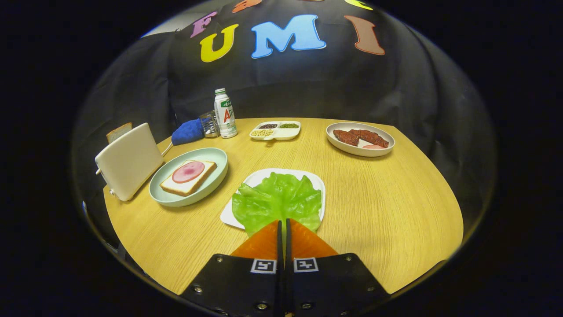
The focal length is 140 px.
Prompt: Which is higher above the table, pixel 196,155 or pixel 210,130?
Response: pixel 210,130

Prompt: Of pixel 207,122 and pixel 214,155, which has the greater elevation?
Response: pixel 207,122

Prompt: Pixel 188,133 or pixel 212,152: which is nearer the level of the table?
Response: pixel 212,152

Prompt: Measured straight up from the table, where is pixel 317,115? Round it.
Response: 4 cm

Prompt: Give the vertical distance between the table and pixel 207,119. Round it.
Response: 10 cm

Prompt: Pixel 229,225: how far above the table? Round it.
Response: 0 cm

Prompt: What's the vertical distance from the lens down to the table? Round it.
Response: 17 cm

